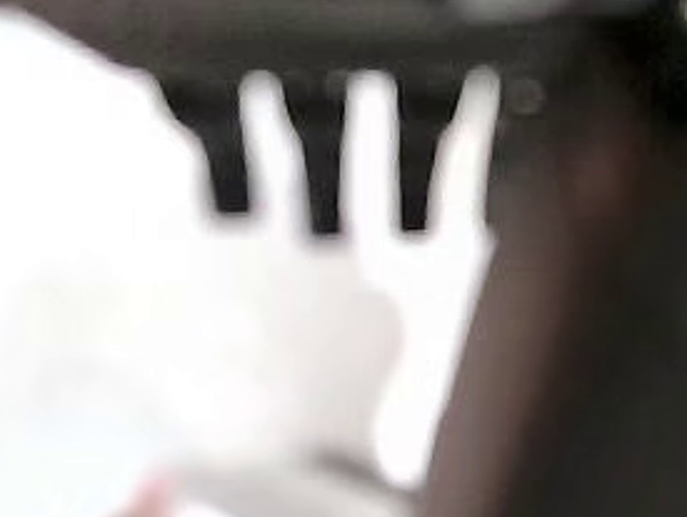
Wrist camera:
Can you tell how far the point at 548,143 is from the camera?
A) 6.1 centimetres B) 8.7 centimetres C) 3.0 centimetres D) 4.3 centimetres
A
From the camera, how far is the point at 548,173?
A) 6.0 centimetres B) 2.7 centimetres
A
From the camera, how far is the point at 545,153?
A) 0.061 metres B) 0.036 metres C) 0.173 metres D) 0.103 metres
A
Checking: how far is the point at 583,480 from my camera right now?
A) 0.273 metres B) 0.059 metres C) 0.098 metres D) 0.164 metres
B
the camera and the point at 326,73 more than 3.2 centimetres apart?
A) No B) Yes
B
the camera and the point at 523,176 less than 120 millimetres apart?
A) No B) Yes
B
